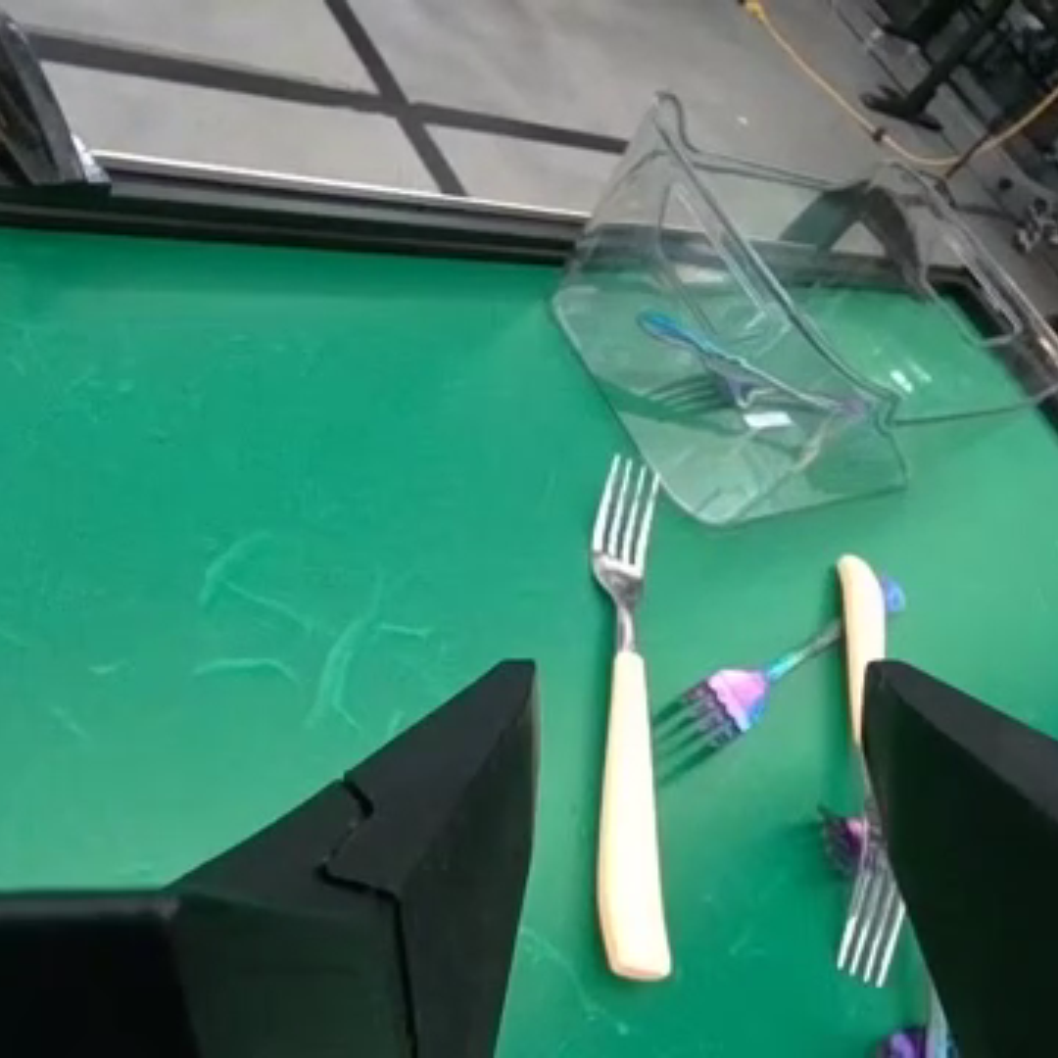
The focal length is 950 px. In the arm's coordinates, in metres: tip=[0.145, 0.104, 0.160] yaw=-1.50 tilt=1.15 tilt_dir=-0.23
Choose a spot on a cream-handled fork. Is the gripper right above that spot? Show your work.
Cream-handled fork: pixel (636, 936)
Going straight down, the gripper lands at: (254, 1026)
Gap right in the picture ≈ 0.099 m
Gap up in the picture ≈ 0.035 m
Picture right, in the arm's axes = (cos(yaw), sin(yaw)) = (cos(-1.50), sin(-1.50)) = (0.071, -0.997)
Picture up, in the arm's axes = (-sin(yaw), cos(yaw)) = (0.997, 0.071)
Move = gap right × picture right + gap up × picture up = 0.099 × (0.071, -0.997) + 0.035 × (0.997, 0.071) = (0.042, -0.096) m
New position = tip + move = (0.145, 0.104) + (0.042, -0.096) = (0.187, 0.008) m
Length of the move = √(0.042² + (-0.096)²) = 0.105 m
Lined up (within 0.02 m)? 0.105 ≥ 0.02, so no
